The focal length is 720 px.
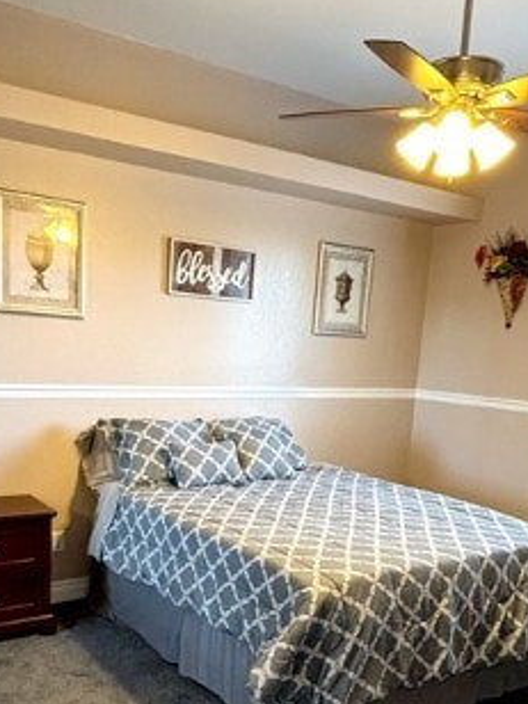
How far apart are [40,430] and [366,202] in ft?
7.68

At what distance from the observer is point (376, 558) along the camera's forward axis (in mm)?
2408

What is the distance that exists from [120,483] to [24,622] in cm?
78

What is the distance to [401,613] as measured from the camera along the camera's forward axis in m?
2.28

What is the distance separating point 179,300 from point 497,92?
1986mm

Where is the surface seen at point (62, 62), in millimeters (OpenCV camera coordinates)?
(-898, -1213, 3401)

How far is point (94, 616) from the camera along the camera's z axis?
3.36 meters

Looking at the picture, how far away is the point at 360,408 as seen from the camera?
4.83 metres

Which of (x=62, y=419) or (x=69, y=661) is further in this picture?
(x=62, y=419)

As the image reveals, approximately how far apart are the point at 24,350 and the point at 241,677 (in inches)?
74.5

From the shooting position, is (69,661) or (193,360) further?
(193,360)

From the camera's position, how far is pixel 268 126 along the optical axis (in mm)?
4091

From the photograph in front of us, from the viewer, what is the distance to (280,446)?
3801 millimetres

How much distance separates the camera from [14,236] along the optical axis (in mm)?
3402

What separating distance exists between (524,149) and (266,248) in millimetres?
1608

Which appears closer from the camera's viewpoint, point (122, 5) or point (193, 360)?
point (122, 5)

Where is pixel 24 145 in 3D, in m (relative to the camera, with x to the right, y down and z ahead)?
(-1.11, -0.89, 3.44)

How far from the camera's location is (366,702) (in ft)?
7.04

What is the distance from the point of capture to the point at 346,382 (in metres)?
4.75

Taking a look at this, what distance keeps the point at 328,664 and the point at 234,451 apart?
5.21ft

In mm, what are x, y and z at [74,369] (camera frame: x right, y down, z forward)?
(-961, 124, 3589)
